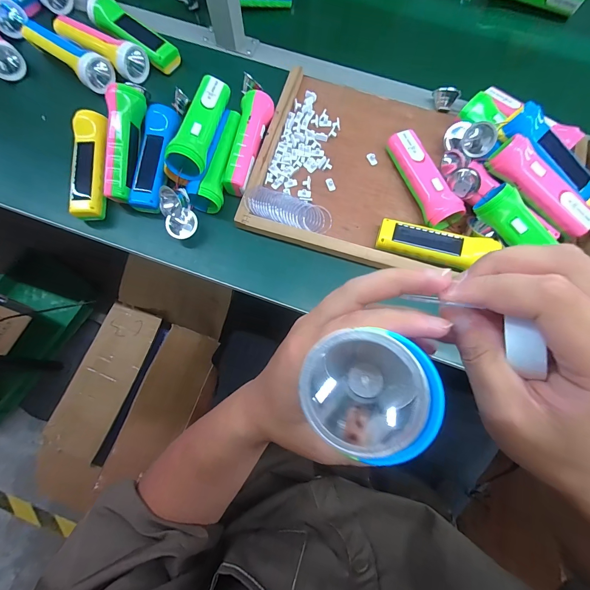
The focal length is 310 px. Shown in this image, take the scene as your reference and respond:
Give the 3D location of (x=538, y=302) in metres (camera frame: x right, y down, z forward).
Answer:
(0.097, 0.003, 0.123)

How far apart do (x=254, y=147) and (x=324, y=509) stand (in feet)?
1.559

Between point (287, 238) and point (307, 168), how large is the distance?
12.3 centimetres

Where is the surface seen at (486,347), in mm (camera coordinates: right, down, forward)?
(91, 25, 145)

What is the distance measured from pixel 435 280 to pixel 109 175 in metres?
0.471

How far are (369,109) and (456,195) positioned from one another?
0.212 metres

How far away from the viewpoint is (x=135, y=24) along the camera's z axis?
0.528 metres

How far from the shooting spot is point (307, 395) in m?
0.114

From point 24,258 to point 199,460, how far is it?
1199 millimetres

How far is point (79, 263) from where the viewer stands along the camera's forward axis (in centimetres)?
117.1

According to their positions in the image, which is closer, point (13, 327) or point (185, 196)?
point (185, 196)

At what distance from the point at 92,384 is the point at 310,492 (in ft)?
2.396

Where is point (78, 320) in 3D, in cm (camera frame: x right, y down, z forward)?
(-75.7, 9.0, 107.2)

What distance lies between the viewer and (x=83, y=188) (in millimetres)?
459

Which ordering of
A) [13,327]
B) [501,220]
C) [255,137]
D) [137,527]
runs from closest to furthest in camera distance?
[137,527] → [501,220] → [255,137] → [13,327]

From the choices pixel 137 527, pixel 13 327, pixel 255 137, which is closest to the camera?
pixel 137 527

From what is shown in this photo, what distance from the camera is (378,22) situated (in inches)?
33.75

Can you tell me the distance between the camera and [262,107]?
0.469 m

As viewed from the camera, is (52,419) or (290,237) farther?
(52,419)

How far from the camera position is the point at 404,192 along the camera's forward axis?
0.467 m

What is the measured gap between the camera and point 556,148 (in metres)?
0.420

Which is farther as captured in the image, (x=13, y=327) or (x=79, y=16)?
(x=13, y=327)

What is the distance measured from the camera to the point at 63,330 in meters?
1.051
